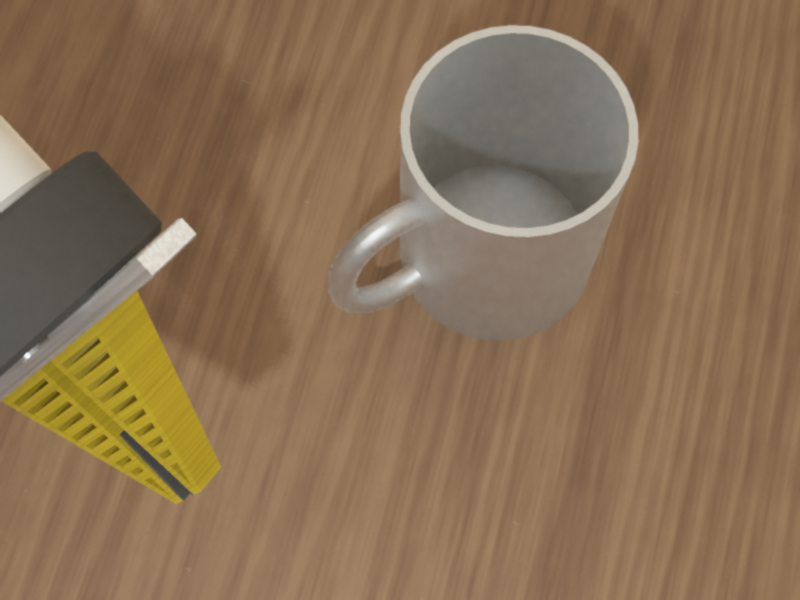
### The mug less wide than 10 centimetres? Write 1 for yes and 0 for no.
1

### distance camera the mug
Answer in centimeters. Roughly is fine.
51

